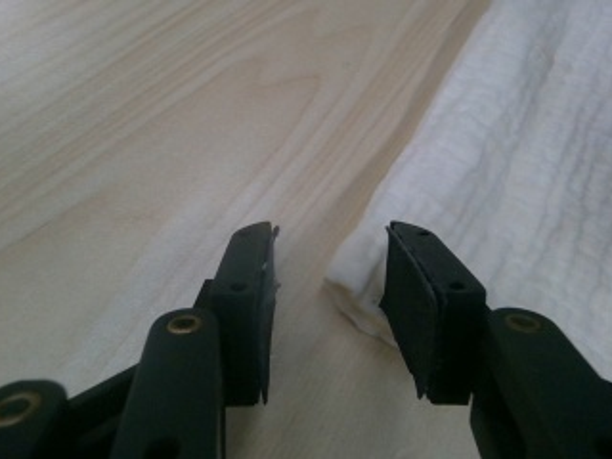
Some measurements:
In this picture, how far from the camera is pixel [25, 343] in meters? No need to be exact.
0.10 meters
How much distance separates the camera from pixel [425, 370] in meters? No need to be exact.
0.08 meters
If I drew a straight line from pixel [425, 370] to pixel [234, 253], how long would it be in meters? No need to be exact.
0.04 meters
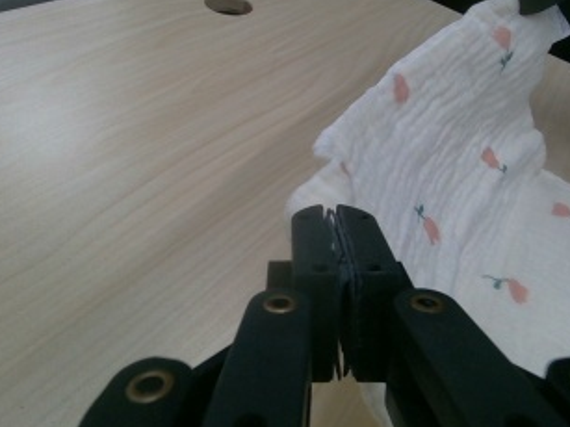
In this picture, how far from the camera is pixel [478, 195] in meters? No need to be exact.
0.26 meters
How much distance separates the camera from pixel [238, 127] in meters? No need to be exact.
0.29 meters
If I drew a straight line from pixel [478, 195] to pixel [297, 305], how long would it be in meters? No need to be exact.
0.22 meters
